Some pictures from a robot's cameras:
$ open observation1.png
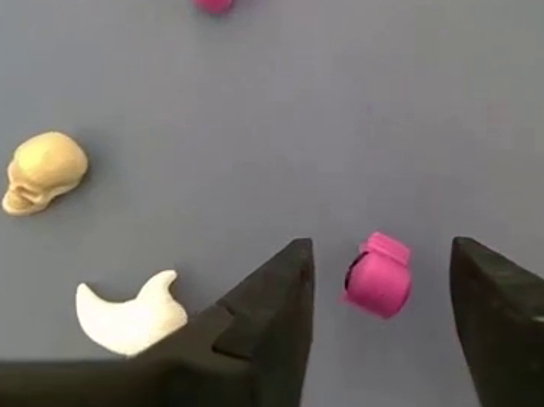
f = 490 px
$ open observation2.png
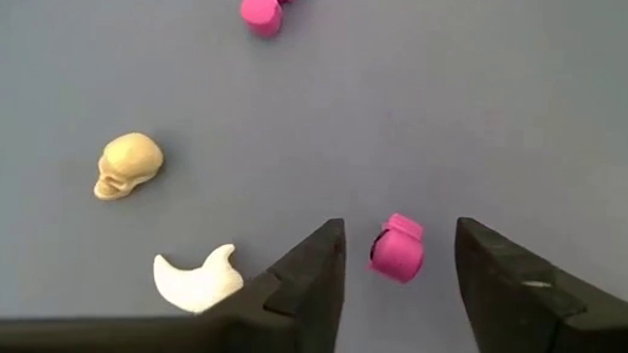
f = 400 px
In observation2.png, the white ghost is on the left.
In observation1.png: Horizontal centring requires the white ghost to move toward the right.
